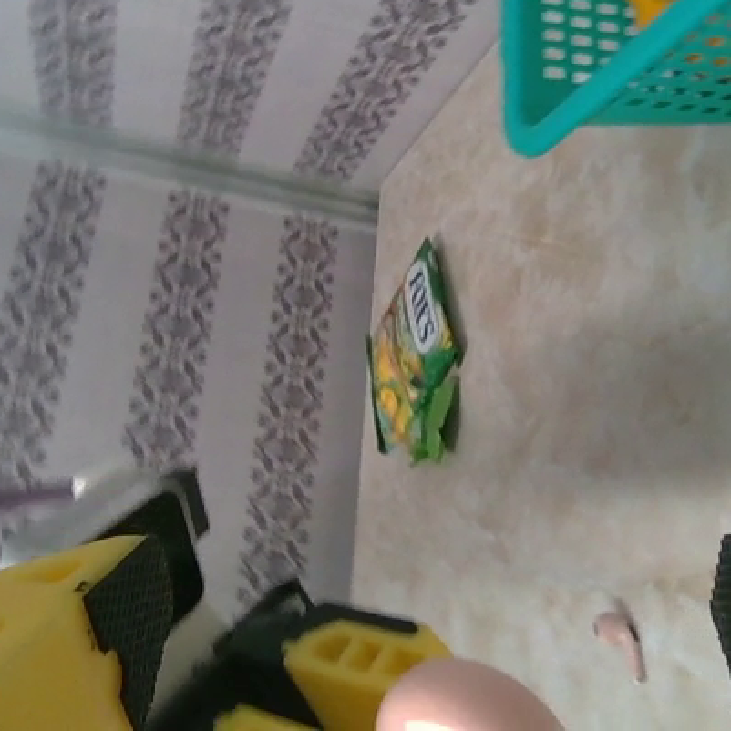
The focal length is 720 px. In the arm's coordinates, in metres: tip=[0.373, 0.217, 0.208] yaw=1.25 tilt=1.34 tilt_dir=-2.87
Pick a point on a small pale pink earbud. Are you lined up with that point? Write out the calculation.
Small pale pink earbud: pixel (620, 628)
Where the gripper would land if lowered vertically: right of the picture
Offset right in the picture ≈ -0.215 m
Offset up in the picture ≈ 0.010 m
Picture right, in the arm's axes = (cos(yaw), sin(yaw)) = (cos(1.25), sin(1.25)) = (0.315, 0.949)
Picture up, in the arm's axes = (-sin(yaw), cos(yaw)) = (-0.949, 0.315)
Move = offset right × picture right + offset up × picture up = -0.215 × (0.315, 0.949) + 0.010 × (-0.949, 0.315) = (-0.077, -0.201) m
New position = tip + move = (0.373, 0.217) + (-0.077, -0.201) = (0.296, 0.016) m
Distance to move = √((-0.077)² + (-0.201)²) = 0.215 m
Lined up (within 0.02 m)? 0.215 ≥ 0.02, so no
